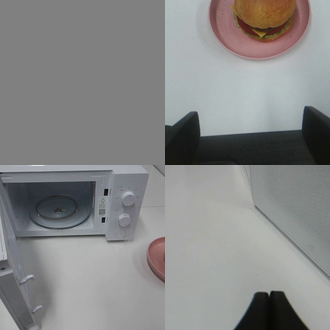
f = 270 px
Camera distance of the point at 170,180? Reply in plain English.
From the viewpoint of this photo, the point at 170,180 is 598 mm away.
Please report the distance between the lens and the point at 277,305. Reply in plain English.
The distance from the camera to the point at 277,305 is 102 mm.
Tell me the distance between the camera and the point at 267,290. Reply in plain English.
The scene depth at the point at 267,290 is 401 mm.
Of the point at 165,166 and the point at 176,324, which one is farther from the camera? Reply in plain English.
Between the point at 176,324 and the point at 165,166, the one lying at greater depth is the point at 165,166.
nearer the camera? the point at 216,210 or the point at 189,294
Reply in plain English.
Of the point at 216,210 and the point at 189,294, the lower depth value goes to the point at 189,294.
